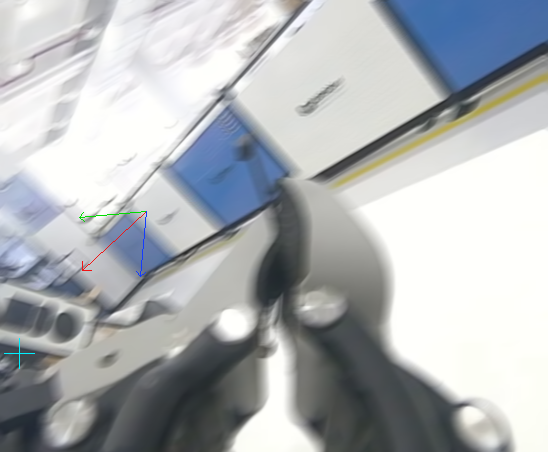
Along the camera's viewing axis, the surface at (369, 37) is 2.40 metres out.
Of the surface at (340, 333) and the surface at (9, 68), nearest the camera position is the surface at (340, 333).
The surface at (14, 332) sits 0.25 metres from the camera.
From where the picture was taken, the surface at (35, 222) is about 3.83 metres away.
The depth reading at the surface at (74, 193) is 5.39 metres.
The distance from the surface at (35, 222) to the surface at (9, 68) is 2.11 metres.
